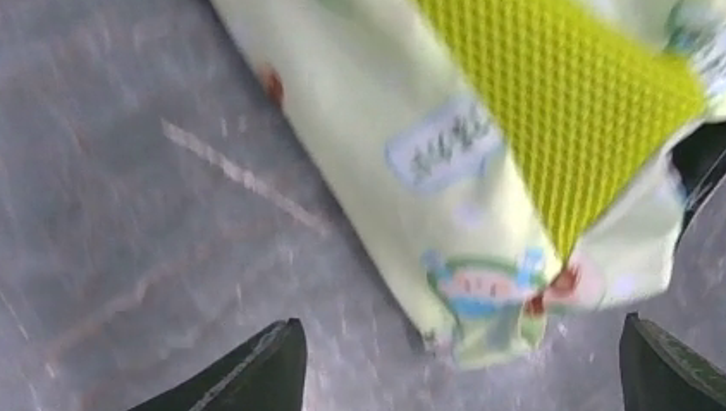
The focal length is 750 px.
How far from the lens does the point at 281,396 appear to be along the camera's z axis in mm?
132

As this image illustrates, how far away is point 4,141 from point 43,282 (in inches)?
1.80

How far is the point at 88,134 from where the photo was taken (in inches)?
10.24

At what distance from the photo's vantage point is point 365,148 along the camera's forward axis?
0.261m

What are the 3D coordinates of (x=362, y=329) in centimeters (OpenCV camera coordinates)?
(0.1, 4.8, 28.9)

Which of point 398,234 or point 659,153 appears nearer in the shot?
point 659,153

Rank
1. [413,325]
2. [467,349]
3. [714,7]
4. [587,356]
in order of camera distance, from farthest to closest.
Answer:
1. [587,356]
2. [413,325]
3. [467,349]
4. [714,7]

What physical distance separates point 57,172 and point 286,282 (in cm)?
8.3

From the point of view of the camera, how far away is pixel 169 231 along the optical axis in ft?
0.873

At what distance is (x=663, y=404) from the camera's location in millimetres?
110

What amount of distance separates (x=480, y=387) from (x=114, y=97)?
0.584ft

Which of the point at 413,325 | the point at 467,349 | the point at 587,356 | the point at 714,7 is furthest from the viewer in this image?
the point at 587,356

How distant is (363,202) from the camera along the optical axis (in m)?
0.272

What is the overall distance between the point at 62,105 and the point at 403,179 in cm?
11.3

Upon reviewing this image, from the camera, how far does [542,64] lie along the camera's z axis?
0.237 meters

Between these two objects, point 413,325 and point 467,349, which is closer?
point 467,349

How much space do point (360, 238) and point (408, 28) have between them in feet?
0.293

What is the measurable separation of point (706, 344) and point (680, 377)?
0.293 metres

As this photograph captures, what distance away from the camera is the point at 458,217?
0.256 meters

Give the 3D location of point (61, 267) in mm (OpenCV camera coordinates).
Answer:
(-95, 20, 252)

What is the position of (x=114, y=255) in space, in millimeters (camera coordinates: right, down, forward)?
(-80, 17, 259)

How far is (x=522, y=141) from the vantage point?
246 millimetres

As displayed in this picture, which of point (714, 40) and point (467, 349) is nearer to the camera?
point (714, 40)
